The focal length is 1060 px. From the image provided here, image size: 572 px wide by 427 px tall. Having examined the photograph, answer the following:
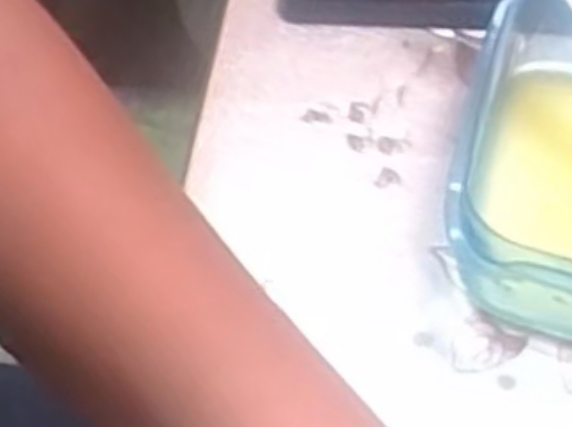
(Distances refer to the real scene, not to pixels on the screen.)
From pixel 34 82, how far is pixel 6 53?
0.013 metres

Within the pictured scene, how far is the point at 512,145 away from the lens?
0.380 meters

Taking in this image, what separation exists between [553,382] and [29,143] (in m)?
0.173

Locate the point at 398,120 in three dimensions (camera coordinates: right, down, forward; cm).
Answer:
(4.1, -3.4, 39.9)

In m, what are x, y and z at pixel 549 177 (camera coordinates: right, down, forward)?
(0.087, -0.012, 0.369)

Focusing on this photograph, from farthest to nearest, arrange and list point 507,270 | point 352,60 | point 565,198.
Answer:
point 352,60, point 565,198, point 507,270

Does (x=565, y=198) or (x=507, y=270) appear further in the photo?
(x=565, y=198)

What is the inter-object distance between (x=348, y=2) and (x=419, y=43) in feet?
0.106

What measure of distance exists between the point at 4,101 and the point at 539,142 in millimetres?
189

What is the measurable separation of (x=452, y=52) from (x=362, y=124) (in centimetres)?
5.4

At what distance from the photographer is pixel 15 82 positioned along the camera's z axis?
0.291m

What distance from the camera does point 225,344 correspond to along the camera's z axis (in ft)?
0.784

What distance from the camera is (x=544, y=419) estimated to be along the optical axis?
329 millimetres

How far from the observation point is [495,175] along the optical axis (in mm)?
373

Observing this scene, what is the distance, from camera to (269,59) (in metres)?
0.413

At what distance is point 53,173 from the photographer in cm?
27.4

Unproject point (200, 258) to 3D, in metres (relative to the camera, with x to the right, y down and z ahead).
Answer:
(-0.021, 0.011, 0.264)

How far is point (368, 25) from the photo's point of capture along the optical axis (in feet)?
1.398

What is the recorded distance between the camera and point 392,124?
39.7cm

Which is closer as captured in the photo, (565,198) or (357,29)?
(565,198)

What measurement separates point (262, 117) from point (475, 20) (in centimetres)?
9.4

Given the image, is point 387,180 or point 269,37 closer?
point 387,180

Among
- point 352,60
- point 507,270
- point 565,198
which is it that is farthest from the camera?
point 352,60
